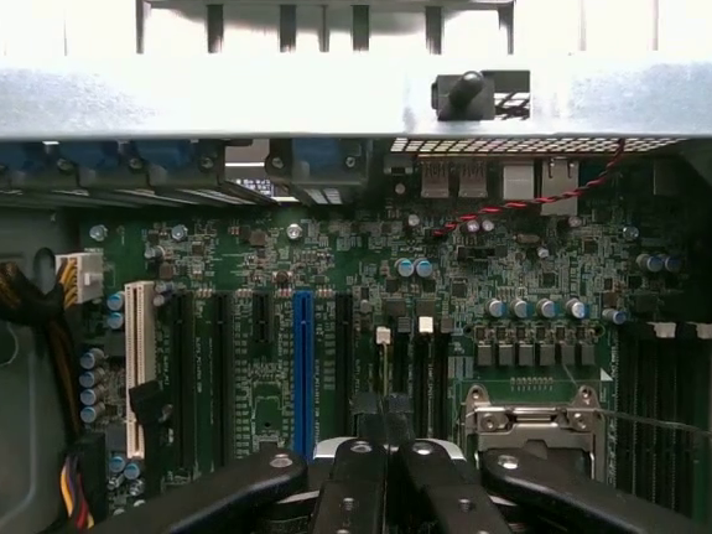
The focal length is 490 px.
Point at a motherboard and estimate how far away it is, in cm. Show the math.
Position in the image: (273, 316)
Endpoints: (86, 338), (707, 338)
Size in pixels = 707 − 86 = 621 px
Real size ≈ 32.1 cm
Depth = focal length × real size ÷ size in pixels = 490 × 32.1 ÷ 621 = 25.3 cm
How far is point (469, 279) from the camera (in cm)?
24.9
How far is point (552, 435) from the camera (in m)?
0.246
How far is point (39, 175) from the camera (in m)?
0.140
